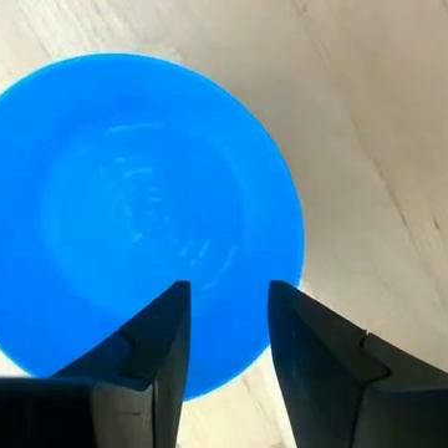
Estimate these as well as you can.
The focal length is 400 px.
[INFO] the bright blue mini bowl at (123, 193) approach depth from fingertips (cm): 6.4
[INFO] the bright blue mini bowl left/right of gripper: left
[INFO] the bright blue mini bowl vertical offset from gripper line, gripper frame (cm; positive means down): -1.3
